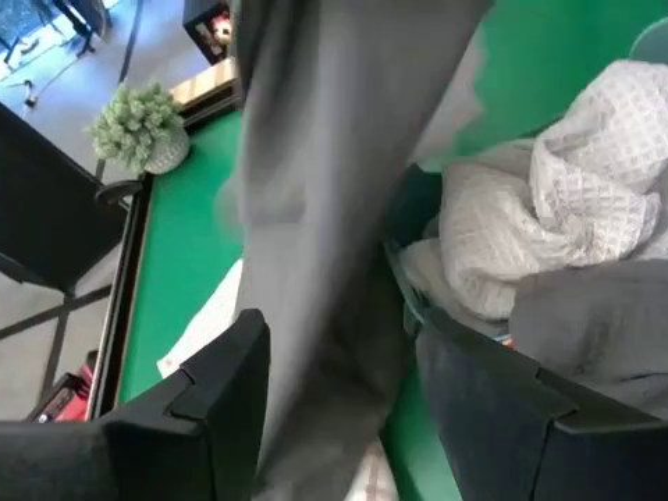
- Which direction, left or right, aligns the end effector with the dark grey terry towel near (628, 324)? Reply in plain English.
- The side of the gripper that the dark grey terry towel near (628, 324) is on is the right.
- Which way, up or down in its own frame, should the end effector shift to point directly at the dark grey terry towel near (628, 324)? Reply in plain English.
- In the gripper's frame, the vertical direction toward the dark grey terry towel near (628, 324) is down.
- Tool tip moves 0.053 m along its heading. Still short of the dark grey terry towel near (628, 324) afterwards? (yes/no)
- Yes
